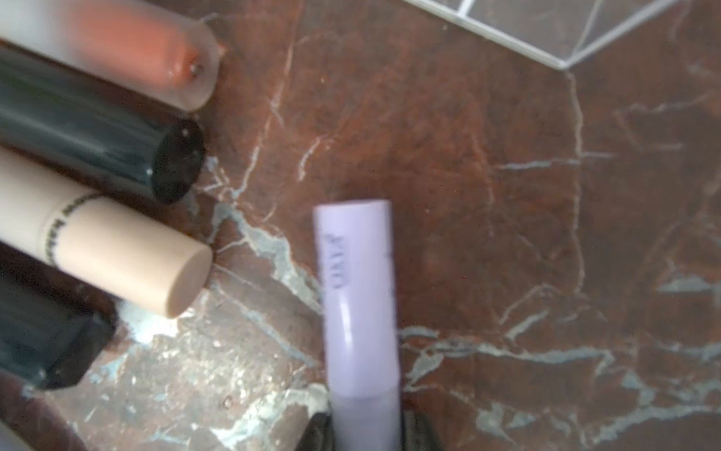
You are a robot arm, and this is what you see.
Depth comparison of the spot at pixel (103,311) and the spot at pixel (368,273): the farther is the spot at pixel (103,311).
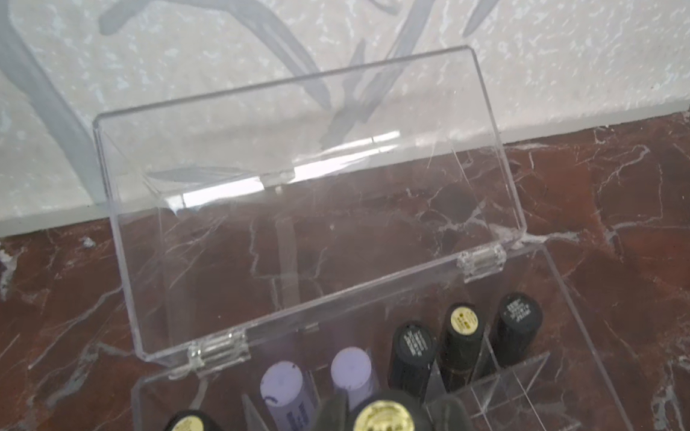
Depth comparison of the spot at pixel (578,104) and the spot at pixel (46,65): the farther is the spot at pixel (578,104).
